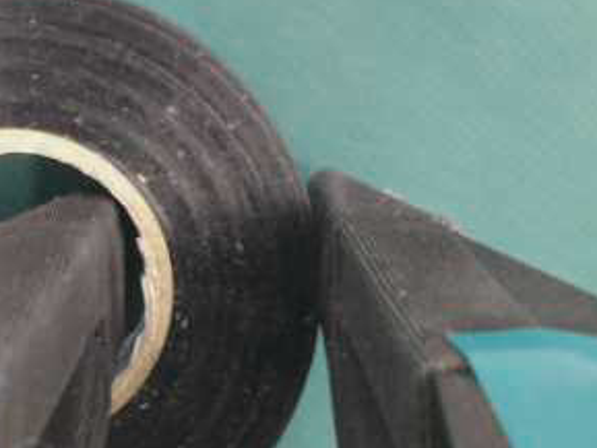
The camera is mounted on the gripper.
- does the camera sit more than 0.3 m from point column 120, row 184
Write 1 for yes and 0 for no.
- 0
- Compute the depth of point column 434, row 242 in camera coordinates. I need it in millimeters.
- approx. 132 mm
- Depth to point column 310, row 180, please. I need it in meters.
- approx. 0.163 m
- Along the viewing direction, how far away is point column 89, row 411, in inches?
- approx. 5.2 in
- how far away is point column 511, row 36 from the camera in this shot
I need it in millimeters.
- approx. 168 mm
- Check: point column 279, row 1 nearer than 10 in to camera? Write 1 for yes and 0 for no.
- 1
